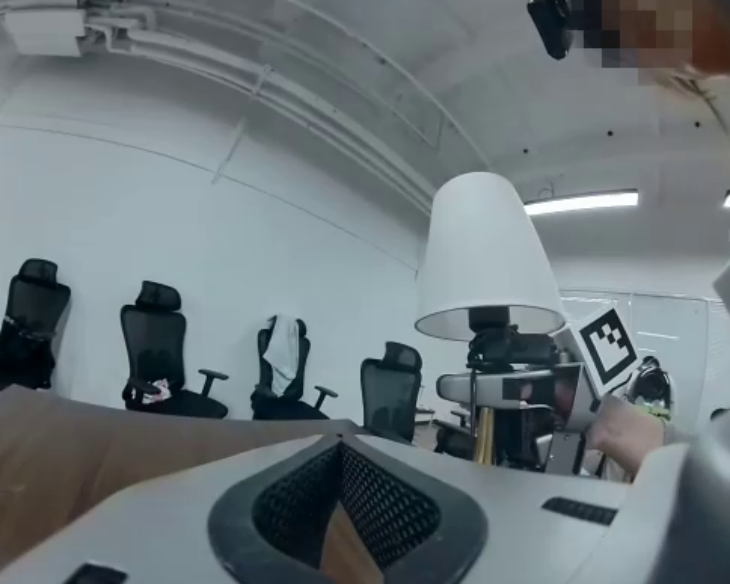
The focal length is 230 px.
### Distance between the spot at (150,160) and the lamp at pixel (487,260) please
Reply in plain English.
It's about 7.5 feet.

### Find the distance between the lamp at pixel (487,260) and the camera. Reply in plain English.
That's 0.6 feet.

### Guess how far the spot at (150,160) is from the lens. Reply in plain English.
The depth is 4.1 feet.

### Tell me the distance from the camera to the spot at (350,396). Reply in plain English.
Roughly 7.4 feet.

